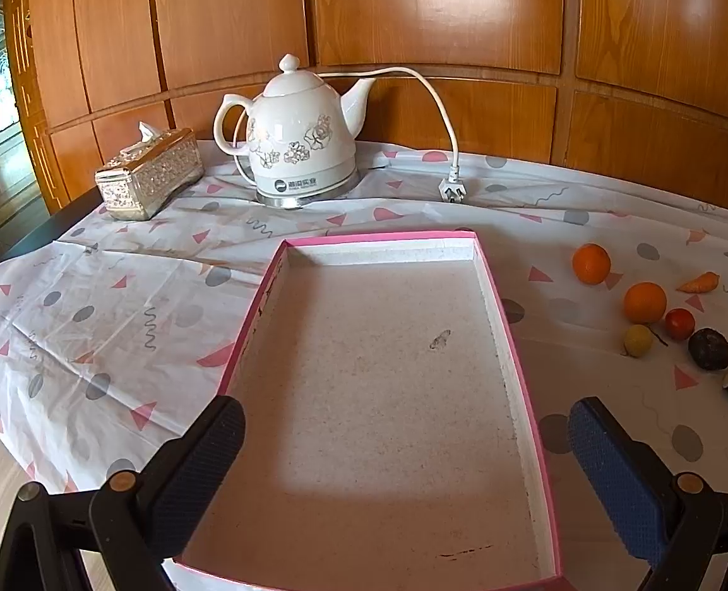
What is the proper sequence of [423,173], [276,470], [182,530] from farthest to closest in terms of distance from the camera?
[423,173] > [276,470] > [182,530]

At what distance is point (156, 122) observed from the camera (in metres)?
0.73

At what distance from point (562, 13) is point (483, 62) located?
13.6 centimetres

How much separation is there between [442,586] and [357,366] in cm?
16.0

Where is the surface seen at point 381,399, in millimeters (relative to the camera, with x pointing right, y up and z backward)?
(10, -69, -249)

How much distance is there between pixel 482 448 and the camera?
0.691 ft

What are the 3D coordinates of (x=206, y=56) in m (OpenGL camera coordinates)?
(-0.312, 0.443, -0.587)

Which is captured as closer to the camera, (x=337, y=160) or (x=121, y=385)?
(x=121, y=385)

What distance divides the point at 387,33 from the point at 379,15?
0.03 meters

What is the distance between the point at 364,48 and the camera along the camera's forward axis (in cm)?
49.2

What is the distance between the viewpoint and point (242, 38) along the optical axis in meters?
0.54

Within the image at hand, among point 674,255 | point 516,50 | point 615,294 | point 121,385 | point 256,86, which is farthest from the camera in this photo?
point 256,86

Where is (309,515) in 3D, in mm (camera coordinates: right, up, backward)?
(-33, -122, -190)

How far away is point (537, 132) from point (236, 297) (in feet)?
1.46

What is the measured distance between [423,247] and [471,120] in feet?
0.88

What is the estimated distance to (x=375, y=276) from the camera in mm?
354

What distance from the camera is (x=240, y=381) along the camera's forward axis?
25.8 cm

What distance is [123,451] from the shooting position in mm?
227

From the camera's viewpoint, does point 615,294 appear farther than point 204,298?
No

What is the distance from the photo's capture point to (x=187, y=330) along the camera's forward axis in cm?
32.7

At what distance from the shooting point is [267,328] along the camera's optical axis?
0.31 metres

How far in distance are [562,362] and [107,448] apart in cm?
35.1

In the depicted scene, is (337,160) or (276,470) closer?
(276,470)
